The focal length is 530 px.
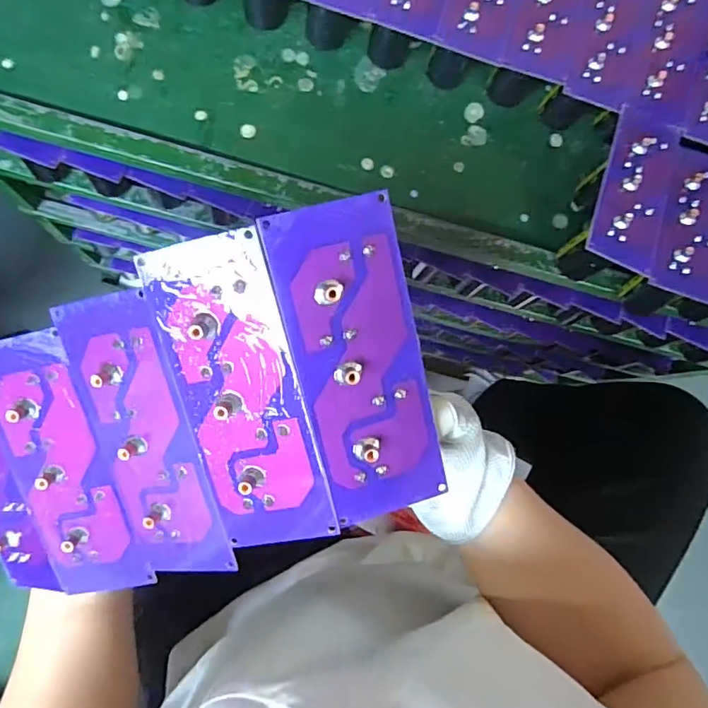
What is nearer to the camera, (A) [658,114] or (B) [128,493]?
(B) [128,493]

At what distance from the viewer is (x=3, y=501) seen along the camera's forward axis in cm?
27.9

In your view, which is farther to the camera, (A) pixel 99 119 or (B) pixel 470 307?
(B) pixel 470 307

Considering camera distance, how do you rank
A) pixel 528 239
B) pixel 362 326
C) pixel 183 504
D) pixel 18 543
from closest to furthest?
1. pixel 362 326
2. pixel 183 504
3. pixel 18 543
4. pixel 528 239

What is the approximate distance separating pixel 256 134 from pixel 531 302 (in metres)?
0.318

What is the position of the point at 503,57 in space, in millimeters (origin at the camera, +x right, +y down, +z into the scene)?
(117, -232, 412)

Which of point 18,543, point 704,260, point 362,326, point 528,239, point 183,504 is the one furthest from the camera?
point 528,239

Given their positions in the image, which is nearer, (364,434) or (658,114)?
(364,434)

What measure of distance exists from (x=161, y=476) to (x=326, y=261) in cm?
12.8

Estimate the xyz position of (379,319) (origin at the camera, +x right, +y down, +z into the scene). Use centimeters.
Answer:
(1.1, -1.5, 22.4)

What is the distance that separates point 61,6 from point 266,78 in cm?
16.6

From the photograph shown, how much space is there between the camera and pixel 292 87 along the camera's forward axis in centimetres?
43.5

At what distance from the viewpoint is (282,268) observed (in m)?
0.210

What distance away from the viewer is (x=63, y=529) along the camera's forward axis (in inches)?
10.55

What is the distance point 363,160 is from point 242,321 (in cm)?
26.9

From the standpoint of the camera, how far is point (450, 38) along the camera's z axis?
0.406 meters

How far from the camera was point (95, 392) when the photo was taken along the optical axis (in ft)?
0.790

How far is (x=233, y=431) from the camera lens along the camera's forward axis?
0.754 ft

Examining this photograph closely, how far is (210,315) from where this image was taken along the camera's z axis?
8.55 inches

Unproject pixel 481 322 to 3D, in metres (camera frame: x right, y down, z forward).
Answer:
(0.157, -0.039, 0.645)

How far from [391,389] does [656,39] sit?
41.8 cm

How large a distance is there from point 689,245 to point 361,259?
0.319m

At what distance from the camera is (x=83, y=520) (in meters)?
0.267
